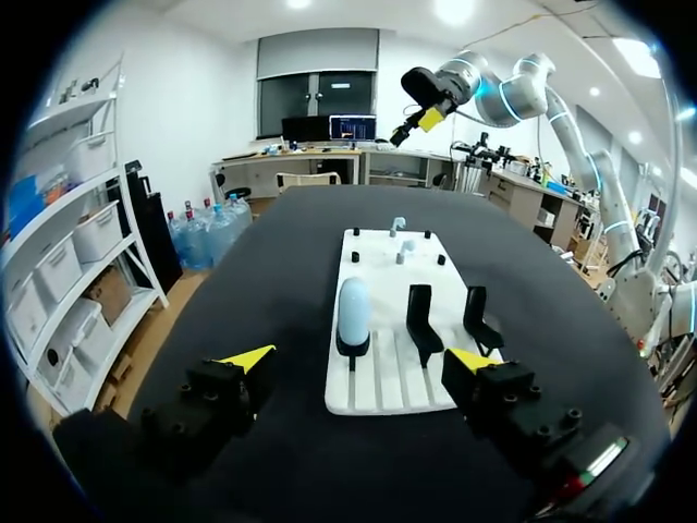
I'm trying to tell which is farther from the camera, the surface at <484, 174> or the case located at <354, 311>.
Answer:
The surface at <484, 174>.
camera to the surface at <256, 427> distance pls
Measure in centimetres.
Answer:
About 12.4 cm.
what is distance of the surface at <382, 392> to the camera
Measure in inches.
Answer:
About 6.0 in.
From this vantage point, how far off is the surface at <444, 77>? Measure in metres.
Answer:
About 0.307 m.
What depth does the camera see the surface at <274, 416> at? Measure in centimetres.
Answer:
About 13.5 cm.
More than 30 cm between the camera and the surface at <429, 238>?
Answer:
Yes.
